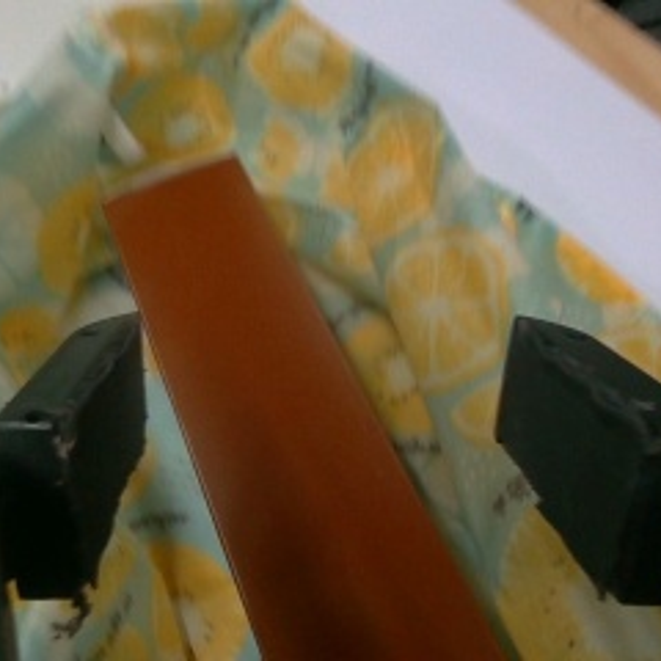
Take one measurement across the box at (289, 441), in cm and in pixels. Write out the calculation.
Real size ≈ 4.8 cm
Edges: (205, 487), (367, 399)
Apparent size = sqrt((367 - 205)^2 + (487 - 399)^2) = 184 px
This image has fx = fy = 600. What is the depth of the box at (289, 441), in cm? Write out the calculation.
Distance from the camera = focal length * real size / apparent size = 600 * 4.8 / 184 = 15.7 cm
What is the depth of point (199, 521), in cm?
19.3
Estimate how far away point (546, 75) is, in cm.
32.4
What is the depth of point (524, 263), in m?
0.16
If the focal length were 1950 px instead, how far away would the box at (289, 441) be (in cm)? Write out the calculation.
Distance from the camera = focal length * real size / apparent size = 1950 * 4.8 / 184 = 50.9 cm
